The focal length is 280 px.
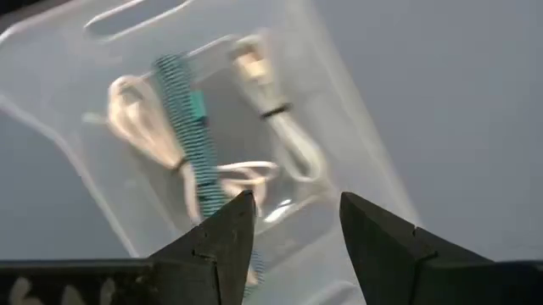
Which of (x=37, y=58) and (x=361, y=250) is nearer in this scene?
(x=361, y=250)

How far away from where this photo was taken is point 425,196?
25.2 centimetres

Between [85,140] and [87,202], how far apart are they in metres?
0.049

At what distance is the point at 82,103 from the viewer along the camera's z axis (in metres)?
0.209

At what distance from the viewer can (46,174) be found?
0.683 feet

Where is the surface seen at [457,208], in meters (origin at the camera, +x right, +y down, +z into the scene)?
(0.173, 0.050, 0.256)

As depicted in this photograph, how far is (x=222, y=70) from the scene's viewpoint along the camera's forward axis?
233mm

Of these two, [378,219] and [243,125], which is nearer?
[378,219]

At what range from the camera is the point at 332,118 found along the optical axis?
24.3cm

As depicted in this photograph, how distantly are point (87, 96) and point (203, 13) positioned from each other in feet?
0.374

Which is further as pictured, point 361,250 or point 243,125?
point 243,125

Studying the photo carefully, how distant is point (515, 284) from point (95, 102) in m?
0.249

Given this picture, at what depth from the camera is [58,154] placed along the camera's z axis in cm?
21.0

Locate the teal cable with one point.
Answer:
[188,127]

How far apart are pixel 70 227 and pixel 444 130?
33.0 cm

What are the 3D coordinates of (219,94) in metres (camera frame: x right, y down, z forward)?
(-0.046, -0.052, 0.231)

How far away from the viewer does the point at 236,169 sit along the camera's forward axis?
0.685 feet

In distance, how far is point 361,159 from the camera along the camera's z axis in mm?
247
